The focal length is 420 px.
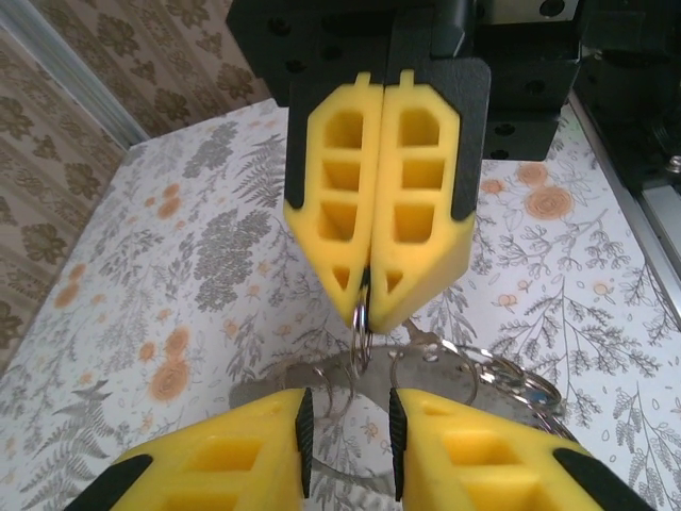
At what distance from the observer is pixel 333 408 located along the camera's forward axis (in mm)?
334

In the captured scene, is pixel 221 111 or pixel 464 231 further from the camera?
pixel 221 111

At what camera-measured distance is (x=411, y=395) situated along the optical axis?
84 millimetres

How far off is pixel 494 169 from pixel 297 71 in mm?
332

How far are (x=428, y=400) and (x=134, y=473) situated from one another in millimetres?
53

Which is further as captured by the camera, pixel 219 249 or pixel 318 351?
pixel 219 249

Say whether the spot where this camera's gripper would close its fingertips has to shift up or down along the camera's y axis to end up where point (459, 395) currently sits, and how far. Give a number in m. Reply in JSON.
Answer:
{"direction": "down", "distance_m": 0.068}

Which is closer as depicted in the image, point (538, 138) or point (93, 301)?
point (538, 138)

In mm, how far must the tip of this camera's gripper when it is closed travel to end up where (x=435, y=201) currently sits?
53

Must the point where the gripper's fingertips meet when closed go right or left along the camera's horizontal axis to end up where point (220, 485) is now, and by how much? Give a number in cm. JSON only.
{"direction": "left", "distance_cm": 2.0}

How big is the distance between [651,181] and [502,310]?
0.550ft

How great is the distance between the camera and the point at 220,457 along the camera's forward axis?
0.074m

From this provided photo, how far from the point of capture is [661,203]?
0.335 m

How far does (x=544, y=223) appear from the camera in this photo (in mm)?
363

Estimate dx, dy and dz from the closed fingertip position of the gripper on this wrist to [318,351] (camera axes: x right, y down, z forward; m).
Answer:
(-0.024, 0.051, 0.276)

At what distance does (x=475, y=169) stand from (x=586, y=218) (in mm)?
307

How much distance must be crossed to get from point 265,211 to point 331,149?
42.0cm

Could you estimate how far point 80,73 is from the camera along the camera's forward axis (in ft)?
2.360

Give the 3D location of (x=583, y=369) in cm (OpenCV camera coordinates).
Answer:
(16.6, 7.9, 28.4)

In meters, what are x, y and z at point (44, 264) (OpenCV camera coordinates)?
(-0.460, 0.013, 0.629)

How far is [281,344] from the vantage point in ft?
1.276

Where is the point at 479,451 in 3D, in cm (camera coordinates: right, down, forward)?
(2.4, 3.5, 7.3)

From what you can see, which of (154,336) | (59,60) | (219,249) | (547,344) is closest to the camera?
(547,344)

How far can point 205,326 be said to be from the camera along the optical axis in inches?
17.25

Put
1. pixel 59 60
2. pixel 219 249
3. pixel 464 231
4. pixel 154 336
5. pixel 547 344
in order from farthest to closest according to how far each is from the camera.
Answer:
pixel 59 60 → pixel 219 249 → pixel 154 336 → pixel 547 344 → pixel 464 231

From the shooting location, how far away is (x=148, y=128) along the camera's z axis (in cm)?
82.6
